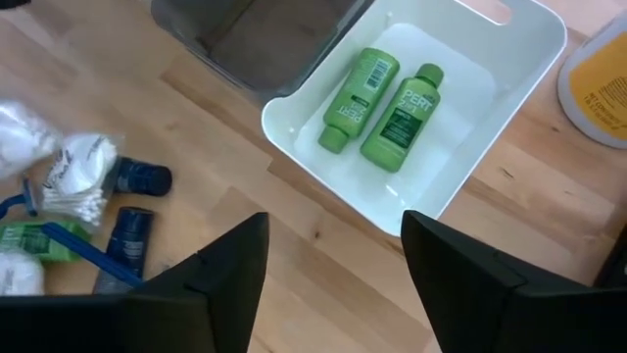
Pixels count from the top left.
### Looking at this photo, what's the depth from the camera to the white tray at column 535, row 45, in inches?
9.3

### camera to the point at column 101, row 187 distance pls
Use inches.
11.1

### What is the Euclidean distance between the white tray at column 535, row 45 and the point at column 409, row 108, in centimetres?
10.1

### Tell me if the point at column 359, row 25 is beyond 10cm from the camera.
Yes

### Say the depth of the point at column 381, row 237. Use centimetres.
27.8

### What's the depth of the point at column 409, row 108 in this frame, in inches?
10.4

